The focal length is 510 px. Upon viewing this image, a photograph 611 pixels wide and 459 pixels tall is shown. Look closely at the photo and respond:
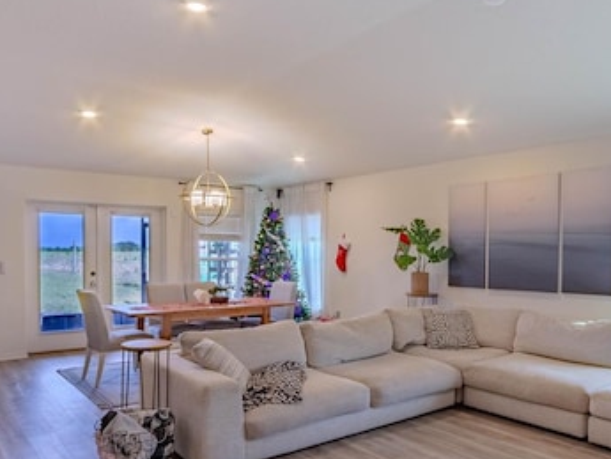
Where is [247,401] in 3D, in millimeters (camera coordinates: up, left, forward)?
(-1142, 384, 3362)

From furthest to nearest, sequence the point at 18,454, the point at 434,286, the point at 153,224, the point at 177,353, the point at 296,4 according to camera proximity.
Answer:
the point at 153,224 → the point at 434,286 → the point at 177,353 → the point at 18,454 → the point at 296,4

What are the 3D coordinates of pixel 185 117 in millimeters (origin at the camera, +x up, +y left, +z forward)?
(993, 1074, 4701)

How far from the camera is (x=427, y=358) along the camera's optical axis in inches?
177

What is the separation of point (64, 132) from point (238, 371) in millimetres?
3227

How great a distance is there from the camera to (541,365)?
4.13 m

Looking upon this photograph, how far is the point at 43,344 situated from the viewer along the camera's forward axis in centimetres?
687

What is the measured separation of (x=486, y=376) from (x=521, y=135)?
7.52 ft

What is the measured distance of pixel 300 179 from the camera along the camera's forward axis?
803cm

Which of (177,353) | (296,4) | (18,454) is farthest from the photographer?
(177,353)

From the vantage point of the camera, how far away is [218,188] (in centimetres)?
563

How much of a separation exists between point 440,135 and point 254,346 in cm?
276

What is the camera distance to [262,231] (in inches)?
321

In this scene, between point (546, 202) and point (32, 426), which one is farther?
point (546, 202)

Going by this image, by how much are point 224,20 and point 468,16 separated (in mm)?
1276

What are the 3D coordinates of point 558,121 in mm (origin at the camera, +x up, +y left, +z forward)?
(920, -2177, 4402)

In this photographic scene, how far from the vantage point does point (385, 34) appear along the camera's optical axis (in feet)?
9.71

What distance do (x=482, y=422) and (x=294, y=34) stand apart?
10.7ft

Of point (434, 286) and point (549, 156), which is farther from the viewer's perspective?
point (434, 286)

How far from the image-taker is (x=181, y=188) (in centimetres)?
786

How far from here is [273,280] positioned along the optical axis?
7919mm

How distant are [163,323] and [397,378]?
2504 millimetres

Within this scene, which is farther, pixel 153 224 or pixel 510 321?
pixel 153 224
